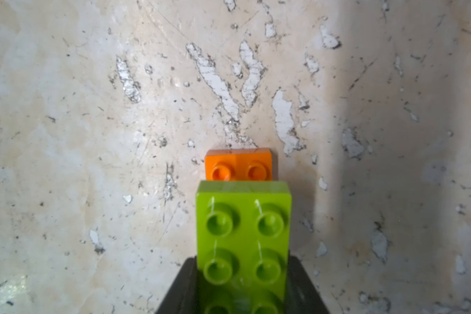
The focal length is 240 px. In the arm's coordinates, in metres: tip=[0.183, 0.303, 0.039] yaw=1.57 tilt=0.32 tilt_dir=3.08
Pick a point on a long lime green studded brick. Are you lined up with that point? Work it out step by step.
Long lime green studded brick: pixel (243, 220)
Going straight down, the gripper lands at: (234, 271)
Error right in the picture: about 0.002 m
Error up in the picture: about 0.028 m
Picture right, in the arm's axes = (cos(yaw), sin(yaw)) = (cos(1.57), sin(1.57)) = (0.001, 1.000)
Picture up, in the arm's axes = (-sin(yaw), cos(yaw)) = (-1.000, 0.001)
Move = error right * picture right + error up * picture up = 0.002 * (0.001, 1.000) + 0.028 * (-1.000, 0.001) = (-0.028, 0.002) m
New position = tip + move = (0.183, 0.303) + (-0.028, 0.002) = (0.155, 0.305) m
Distance to move = sqrt((-0.028)^2 + 0.002^2) = 0.028 m
Lined up (within 0.02 m)? 0.028 >= 0.02, so no
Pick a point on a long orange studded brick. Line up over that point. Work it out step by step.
Long orange studded brick: pixel (239, 165)
Going straight down, the gripper lands at: (234, 271)
Error right in the picture: about 0.002 m
Error up in the picture: about 0.034 m
Picture right, in the arm's axes = (cos(yaw), sin(yaw)) = (cos(1.57), sin(1.57)) = (0.001, 1.000)
Picture up, in the arm's axes = (-sin(yaw), cos(yaw)) = (-1.000, 0.001)
Move = error right * picture right + error up * picture up = 0.002 * (0.001, 1.000) + 0.034 * (-1.000, 0.001) = (-0.034, 0.002) m
New position = tip + move = (0.183, 0.303) + (-0.034, 0.002) = (0.149, 0.305) m
Distance to move = sqrt((-0.034)^2 + 0.002^2) = 0.034 m
Lined up to begin with (within 0.02 m)? 0.034 >= 0.02, so no
